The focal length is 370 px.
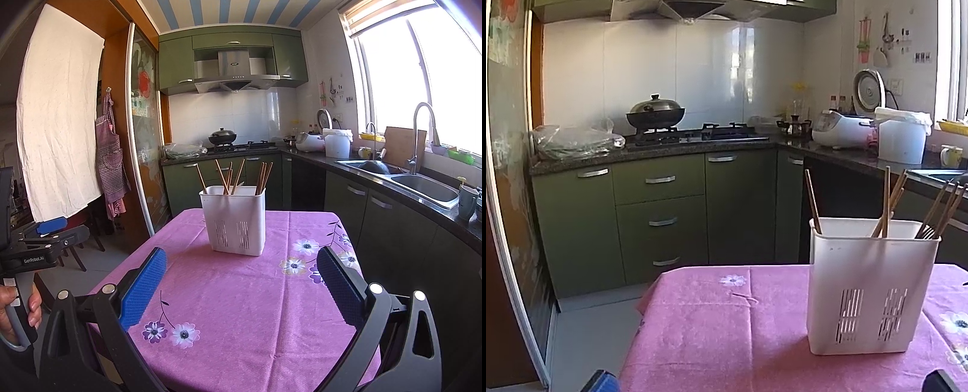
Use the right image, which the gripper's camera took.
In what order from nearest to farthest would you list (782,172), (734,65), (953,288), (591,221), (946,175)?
(953,288) → (946,175) → (591,221) → (782,172) → (734,65)

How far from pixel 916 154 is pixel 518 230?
1669mm

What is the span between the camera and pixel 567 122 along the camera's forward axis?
209.2 cm

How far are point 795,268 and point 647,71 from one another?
6.273 feet

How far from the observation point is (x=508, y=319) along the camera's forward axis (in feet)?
3.756

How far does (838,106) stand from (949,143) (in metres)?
0.812

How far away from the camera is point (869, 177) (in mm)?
1277

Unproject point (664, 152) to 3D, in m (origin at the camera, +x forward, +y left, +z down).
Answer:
(1.801, 0.307, -0.221)

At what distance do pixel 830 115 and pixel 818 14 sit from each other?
98.9 cm

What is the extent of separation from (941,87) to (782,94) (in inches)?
46.43

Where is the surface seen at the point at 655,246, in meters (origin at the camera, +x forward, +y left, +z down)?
(1.907, 0.377, 0.252)

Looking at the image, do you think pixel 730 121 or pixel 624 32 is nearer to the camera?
pixel 624 32

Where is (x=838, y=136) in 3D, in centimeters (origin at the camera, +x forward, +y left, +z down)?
(163.4, -50.1, -28.9)

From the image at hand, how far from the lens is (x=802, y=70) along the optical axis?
2504mm

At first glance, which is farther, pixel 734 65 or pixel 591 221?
pixel 734 65

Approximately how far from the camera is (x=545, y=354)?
1347 millimetres

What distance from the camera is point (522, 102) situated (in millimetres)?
1608

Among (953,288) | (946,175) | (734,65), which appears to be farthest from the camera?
(734,65)

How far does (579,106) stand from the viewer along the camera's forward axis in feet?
6.883

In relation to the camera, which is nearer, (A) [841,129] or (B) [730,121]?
(A) [841,129]

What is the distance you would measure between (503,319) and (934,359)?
137.4 centimetres

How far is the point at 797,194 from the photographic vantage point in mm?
1831

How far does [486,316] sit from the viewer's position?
3.716 feet
